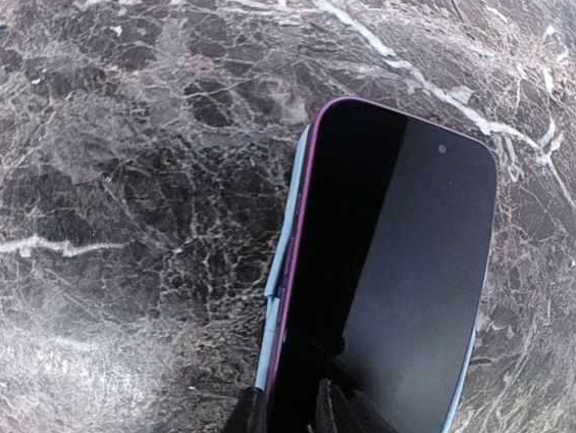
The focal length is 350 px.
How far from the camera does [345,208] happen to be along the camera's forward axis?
9.5cm

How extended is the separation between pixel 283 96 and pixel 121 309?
3.52 inches

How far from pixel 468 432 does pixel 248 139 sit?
0.511 feet

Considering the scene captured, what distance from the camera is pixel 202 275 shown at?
107 mm

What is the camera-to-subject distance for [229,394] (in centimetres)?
10.6

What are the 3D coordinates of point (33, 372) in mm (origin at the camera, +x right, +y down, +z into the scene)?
(-90, 54, 92)

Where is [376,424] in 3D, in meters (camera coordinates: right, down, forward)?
(0.028, 0.064, 0.093)

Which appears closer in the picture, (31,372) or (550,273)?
(31,372)

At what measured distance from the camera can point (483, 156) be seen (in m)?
0.103

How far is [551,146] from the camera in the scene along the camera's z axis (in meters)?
0.143

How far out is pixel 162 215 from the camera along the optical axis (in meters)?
0.106

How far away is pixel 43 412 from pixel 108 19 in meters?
0.146

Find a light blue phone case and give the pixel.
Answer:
(270,330)

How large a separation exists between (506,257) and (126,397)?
6.26 inches

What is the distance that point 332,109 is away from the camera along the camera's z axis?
0.095m

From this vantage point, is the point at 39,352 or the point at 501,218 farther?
the point at 501,218

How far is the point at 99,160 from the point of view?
0.336 feet
